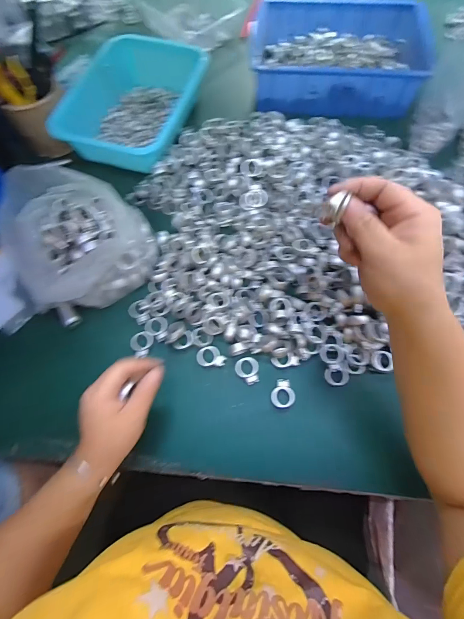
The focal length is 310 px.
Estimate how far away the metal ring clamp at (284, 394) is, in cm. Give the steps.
Opposite edges: (282, 379), (282, 409)
True size: about 3.8 cm
Apparent size = 409 - 379 = 30 px
Depth = focal length * true size / apparent size = 310 * 3.8 / 30 = 39.3 cm
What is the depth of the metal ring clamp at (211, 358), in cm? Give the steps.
Opposite edges: (196, 358), (226, 358)
True size: about 4.0 cm
Apparent size = 226 - 196 = 30 px
Depth = focal length * true size / apparent size = 310 * 4.0 / 30 = 41.3 cm
